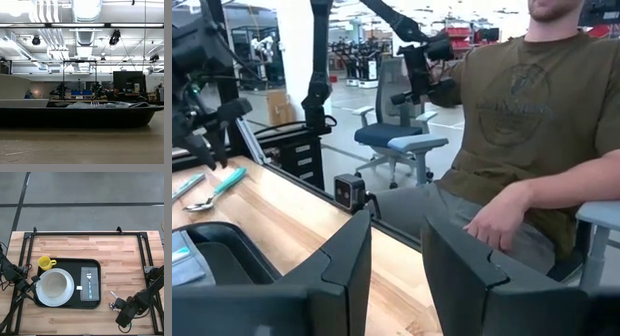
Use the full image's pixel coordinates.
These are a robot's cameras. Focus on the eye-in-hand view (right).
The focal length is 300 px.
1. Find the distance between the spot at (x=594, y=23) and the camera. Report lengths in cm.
284.5 cm
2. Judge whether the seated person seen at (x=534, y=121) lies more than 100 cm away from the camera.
no
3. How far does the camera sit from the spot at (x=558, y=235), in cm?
56.5 cm
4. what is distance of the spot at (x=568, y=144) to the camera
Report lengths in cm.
57.2 cm
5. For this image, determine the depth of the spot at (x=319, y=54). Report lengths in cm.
75.4 cm
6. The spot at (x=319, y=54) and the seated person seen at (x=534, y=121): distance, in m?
0.524 m
